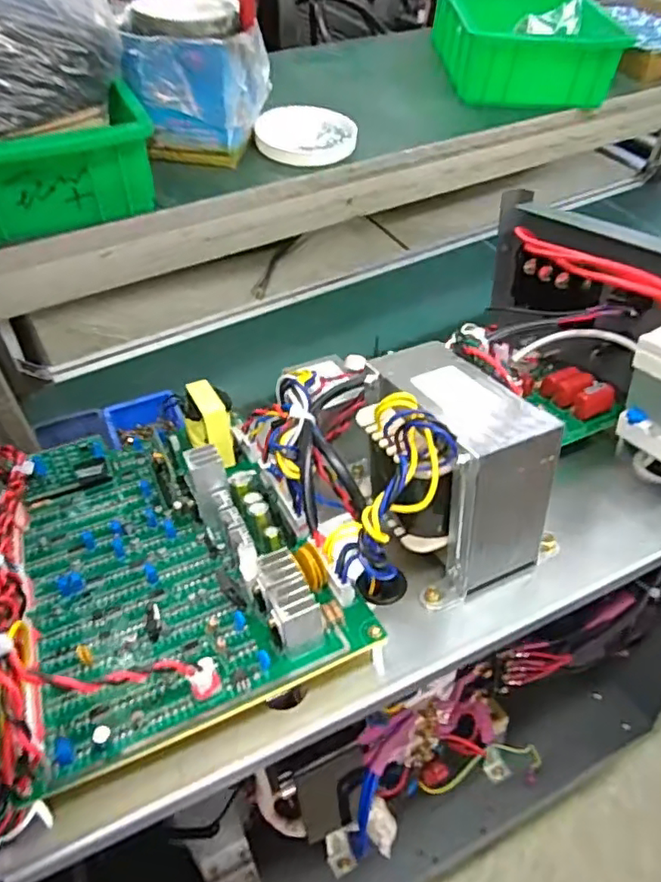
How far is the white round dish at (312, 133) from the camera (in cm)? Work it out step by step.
Edge pixels: (253, 134), (357, 140)
Real size ≈ 10.3 cm
Apparent size = √((357 − 253)² + (140 − 134)²) = 104 px
Focal length ≈ 590 px
Distance from the camera = focal length × real size ÷ apparent size = 590 × 10.3 ÷ 104 = 58.4 cm
